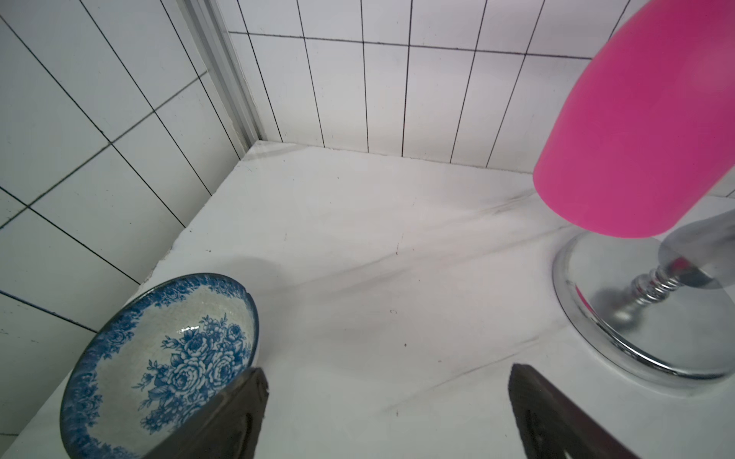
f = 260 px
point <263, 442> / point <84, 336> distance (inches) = 7.8
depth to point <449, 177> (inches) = 14.2
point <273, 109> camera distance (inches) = 15.4
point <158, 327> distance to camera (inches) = 8.1
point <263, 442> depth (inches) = 7.4
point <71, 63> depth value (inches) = 8.8
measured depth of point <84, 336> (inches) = 9.3
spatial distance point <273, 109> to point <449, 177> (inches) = 11.0
